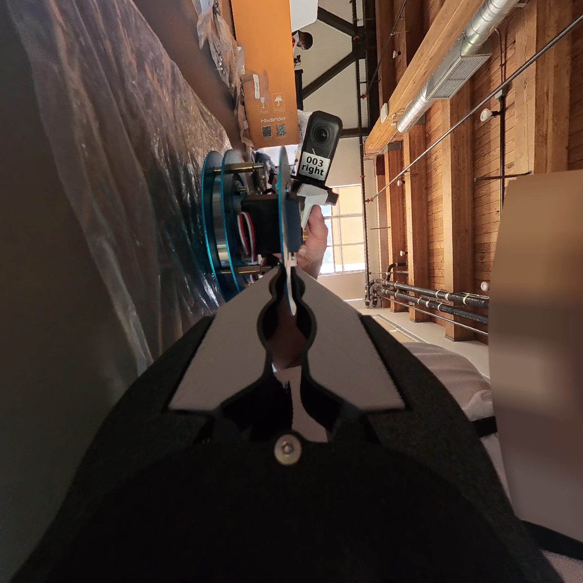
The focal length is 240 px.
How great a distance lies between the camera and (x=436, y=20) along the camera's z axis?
2.962 m

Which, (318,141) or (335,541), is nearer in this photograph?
(335,541)

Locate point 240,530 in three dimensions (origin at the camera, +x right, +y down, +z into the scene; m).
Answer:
(-0.009, 0.040, 0.041)

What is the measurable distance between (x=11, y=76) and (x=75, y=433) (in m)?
0.091

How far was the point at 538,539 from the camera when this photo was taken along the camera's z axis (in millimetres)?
178

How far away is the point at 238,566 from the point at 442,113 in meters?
5.029

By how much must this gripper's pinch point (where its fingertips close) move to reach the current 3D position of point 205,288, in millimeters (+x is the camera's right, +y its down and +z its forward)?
(-59, 13, 15)

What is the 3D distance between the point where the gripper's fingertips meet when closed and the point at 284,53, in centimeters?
42.1

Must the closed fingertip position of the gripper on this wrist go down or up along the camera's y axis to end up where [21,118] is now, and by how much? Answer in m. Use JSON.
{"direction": "up", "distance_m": 0.028}

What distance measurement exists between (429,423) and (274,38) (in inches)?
20.64

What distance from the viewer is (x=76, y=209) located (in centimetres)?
7.2

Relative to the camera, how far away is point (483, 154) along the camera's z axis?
10.697 feet

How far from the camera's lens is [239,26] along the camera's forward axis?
0.367 metres

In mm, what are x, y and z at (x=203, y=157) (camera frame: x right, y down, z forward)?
(-67, -102, 187)

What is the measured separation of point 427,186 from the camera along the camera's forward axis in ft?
15.280

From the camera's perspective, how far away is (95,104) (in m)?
0.083

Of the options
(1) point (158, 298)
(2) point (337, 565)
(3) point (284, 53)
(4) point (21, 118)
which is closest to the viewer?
(2) point (337, 565)

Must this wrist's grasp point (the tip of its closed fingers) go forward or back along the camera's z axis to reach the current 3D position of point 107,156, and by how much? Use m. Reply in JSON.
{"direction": "back", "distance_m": 0.066}

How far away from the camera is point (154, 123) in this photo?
0.120 metres

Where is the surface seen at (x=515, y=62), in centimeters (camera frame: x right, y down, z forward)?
(242.9, -248.1, 265.3)

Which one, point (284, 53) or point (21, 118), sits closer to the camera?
point (21, 118)

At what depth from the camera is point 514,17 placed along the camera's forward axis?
254.7cm

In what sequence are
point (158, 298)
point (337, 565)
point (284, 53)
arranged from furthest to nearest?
point (284, 53) → point (158, 298) → point (337, 565)

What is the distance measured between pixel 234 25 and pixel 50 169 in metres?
0.475

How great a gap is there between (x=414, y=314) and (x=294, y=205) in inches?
212.08

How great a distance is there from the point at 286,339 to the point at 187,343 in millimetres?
338

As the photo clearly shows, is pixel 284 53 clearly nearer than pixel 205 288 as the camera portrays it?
No
